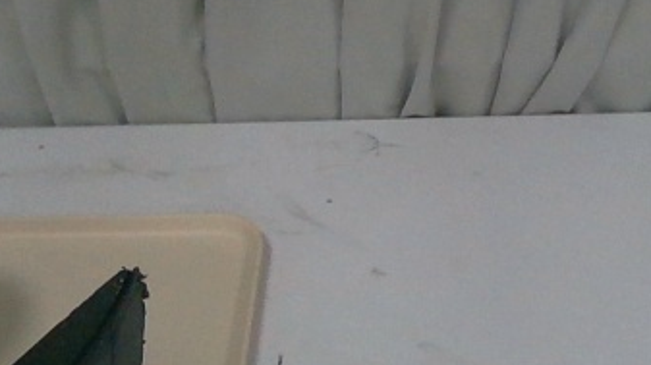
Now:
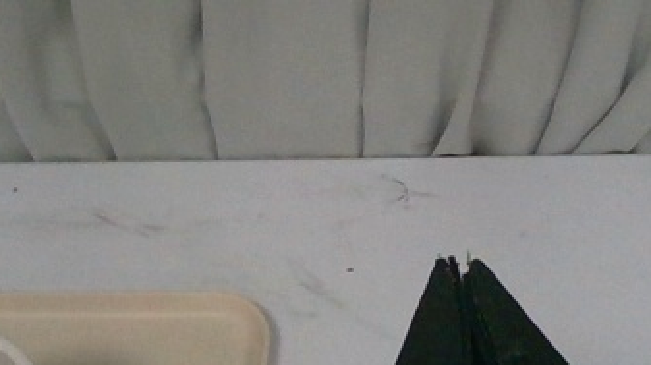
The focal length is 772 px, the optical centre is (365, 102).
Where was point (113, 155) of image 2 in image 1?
[124, 119]
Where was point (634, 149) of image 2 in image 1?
[574, 109]
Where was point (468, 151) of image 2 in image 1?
[431, 112]
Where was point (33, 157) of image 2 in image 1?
[55, 121]
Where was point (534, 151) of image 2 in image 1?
[488, 112]
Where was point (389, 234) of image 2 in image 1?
[362, 175]
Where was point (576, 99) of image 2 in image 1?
[520, 62]
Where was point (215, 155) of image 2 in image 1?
[213, 117]
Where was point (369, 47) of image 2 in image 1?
[344, 16]
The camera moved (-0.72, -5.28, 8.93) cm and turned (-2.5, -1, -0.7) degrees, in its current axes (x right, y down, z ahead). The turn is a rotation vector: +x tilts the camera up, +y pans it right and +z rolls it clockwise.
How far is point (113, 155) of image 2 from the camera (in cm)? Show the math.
Same point in image 1: (124, 119)
Lens distortion: small
Corrected for the turn = (124, 119) rotated by (2.5, 1, 0.7) degrees = (139, 82)
Disparity in y = 82 - 155 = -73 px
Pixels from centre = 82 - 102 = -20 px
Depth = (focal length × move down - pixels from centre × move ahead) / disparity = (772 × (-5.28) - (-20) × 8.93) / (-73) = (-4076.16 - (-178.6)) / (-73) = -3897.56 / (-73) = 53.4 cm
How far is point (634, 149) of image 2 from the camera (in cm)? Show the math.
Same point in image 1: (574, 109)
Lens distortion: small
Corrected for the turn = (574, 109) rotated by (2.5, 1, 0.7) degrees = (589, 78)
Disparity in y = 78 - 149 = -71 px
Pixels from centre = 78 - 102 = -24 px
Depth = (focal length × move down - pixels from centre × move ahead) / disparity = (772 × (-5.28) - (-24) × 8.93) / (-71) = (-4076.16 - (-214.32)) / (-71) = -3861.84 / (-71) = 54.4 cm
